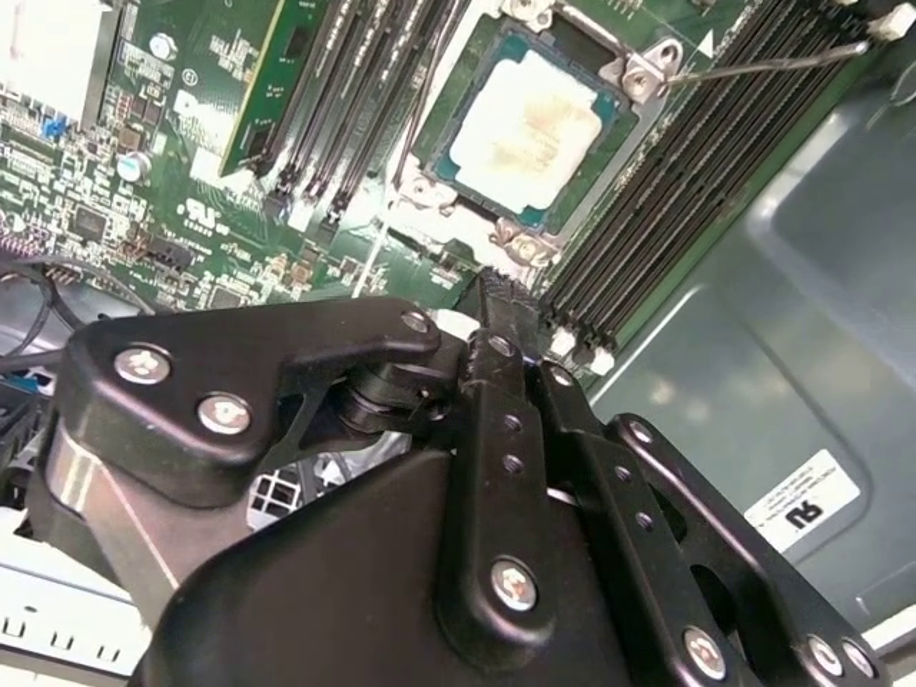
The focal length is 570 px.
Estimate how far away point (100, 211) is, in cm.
22.0
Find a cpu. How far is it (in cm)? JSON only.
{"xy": [523, 129], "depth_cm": 19.6}
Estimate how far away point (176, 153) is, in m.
0.208
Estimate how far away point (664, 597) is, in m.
0.071
